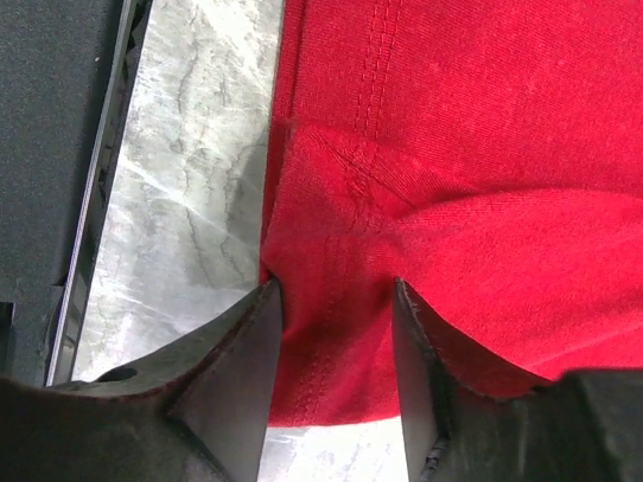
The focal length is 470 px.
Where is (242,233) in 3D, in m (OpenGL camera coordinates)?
(-0.024, 0.002, -0.143)

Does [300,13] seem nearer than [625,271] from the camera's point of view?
Yes

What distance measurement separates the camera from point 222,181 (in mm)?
134

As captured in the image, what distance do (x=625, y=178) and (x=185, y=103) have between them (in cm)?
13.7

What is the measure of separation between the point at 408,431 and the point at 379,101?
83 millimetres

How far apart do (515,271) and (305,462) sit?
0.386ft

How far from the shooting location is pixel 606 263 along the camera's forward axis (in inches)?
6.10

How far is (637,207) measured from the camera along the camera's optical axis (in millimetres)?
147

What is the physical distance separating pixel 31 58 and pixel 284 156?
63 millimetres

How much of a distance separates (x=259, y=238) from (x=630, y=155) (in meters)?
0.121

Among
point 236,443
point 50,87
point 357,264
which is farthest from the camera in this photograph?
point 357,264

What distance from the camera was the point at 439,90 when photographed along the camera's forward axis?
126 millimetres

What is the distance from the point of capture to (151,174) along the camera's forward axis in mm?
131

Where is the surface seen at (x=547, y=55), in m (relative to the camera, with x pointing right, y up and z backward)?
(0.064, 0.052, -0.126)

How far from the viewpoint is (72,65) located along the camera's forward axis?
0.114 metres

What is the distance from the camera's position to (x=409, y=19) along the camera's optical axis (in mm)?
117

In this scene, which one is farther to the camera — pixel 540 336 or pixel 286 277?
pixel 540 336

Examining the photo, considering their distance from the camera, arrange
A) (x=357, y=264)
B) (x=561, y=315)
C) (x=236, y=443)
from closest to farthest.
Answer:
(x=236, y=443), (x=357, y=264), (x=561, y=315)

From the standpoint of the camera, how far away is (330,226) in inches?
5.21

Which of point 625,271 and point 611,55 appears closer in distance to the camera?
point 611,55

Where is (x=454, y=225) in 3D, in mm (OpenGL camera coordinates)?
(40, 5, -138)

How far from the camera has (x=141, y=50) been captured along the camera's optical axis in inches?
4.56

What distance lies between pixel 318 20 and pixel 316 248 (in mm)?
61
